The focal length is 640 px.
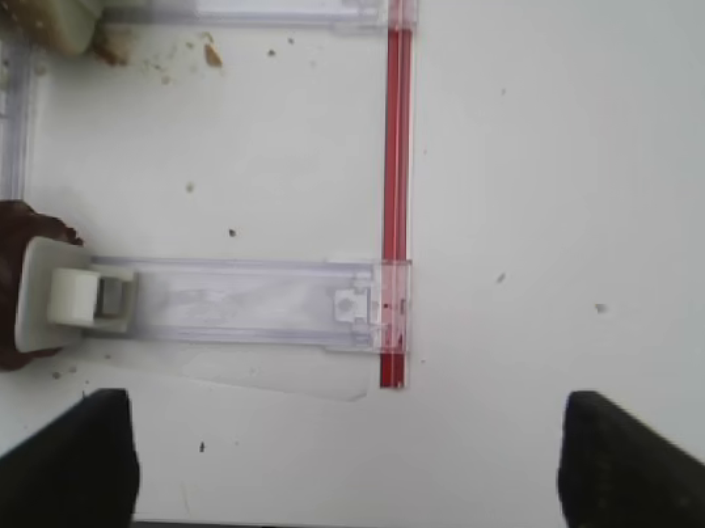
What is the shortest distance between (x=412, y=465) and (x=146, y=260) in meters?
0.141

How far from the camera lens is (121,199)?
273 mm

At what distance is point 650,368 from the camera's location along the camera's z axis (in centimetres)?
26.5

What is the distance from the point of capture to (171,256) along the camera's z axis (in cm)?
27.1

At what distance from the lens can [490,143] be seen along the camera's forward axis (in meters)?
0.272

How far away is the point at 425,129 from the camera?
0.895ft

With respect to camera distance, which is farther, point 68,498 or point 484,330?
point 484,330

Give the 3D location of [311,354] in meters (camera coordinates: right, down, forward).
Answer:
(-0.017, 0.038, 0.268)

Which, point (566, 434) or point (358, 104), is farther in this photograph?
point (358, 104)

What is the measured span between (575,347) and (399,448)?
0.084 m

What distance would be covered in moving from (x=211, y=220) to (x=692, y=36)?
0.217 meters

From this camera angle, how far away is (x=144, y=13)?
0.910 ft

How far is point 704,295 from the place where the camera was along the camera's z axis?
10.50 inches

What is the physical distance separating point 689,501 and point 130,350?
0.232 metres

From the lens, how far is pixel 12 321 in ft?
0.706

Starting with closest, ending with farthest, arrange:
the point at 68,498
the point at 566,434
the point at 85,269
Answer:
1. the point at 68,498
2. the point at 566,434
3. the point at 85,269

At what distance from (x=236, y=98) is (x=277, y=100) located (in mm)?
17

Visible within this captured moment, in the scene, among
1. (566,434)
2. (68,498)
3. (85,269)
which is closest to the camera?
(68,498)

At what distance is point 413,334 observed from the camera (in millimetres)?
268

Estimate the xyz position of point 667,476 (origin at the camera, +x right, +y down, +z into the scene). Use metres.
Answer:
(0.042, 0.028, 0.086)

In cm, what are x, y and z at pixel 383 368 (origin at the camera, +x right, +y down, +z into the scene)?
(1.3, 4.4, 26.7)

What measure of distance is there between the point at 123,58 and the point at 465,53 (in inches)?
5.78

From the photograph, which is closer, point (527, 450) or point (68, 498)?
point (68, 498)
